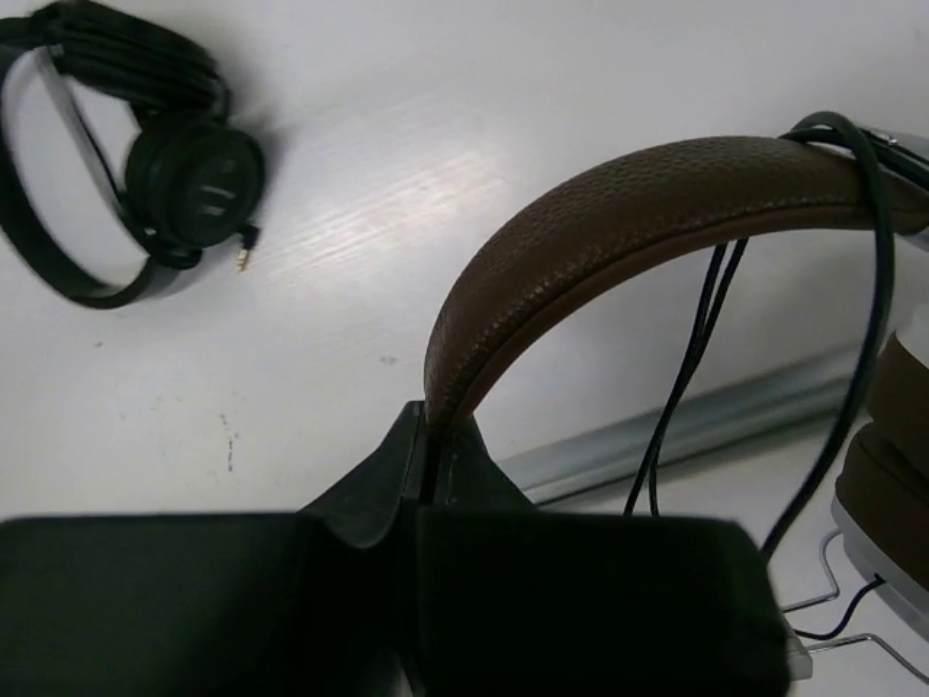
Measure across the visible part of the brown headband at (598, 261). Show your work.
True size ≈ 8.0 cm
Edge pixels: (430, 341), (832, 151)
Size in the image = √((832 - 430)² + (341 - 151)²) = 445 px
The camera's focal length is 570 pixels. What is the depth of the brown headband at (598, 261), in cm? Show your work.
Distance = focal length · true size / size in the image = 570 · 8.0 / 445 = 10.2 cm
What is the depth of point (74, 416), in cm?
37.5
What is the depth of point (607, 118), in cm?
29.0
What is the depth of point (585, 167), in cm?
29.8
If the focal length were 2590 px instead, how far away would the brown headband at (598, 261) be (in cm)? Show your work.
Distance = focal length · true size / size in the image = 2590 · 8.0 / 445 = 46.6 cm
